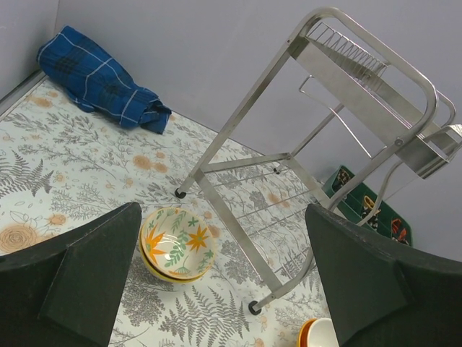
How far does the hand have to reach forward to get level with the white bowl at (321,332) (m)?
Roughly 0.02 m.
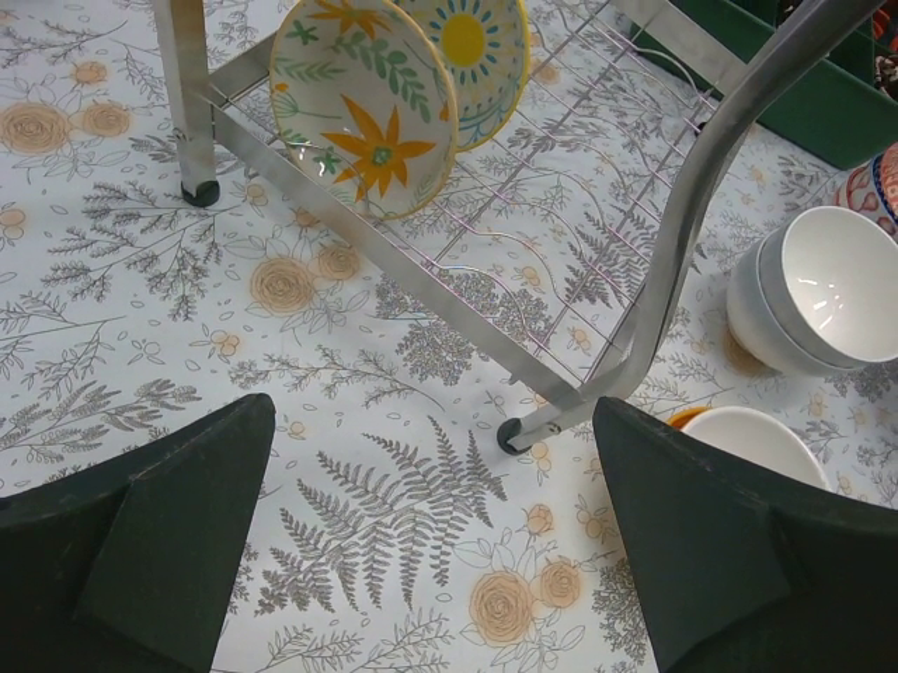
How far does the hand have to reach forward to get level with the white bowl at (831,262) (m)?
Roughly 0.23 m.
